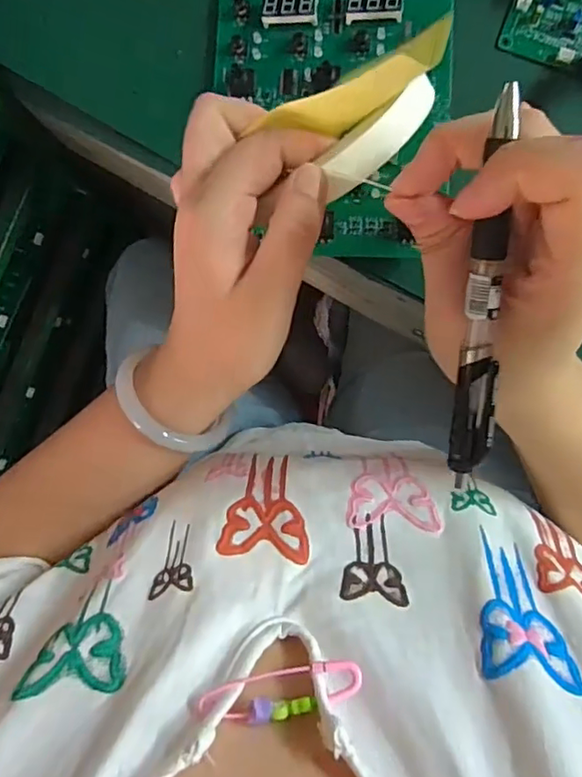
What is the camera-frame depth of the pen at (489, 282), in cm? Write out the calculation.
Edges: (509, 83), (466, 477)
Real size across the line of sight ≈ 13.8 cm
Size in the image = √((509 - 466)² + (477 - 83)²) = 396 px
Focal length ≈ 570 px
Depth = focal length · real size / size in the image = 570 · 13.8 / 396 = 19.9 cm
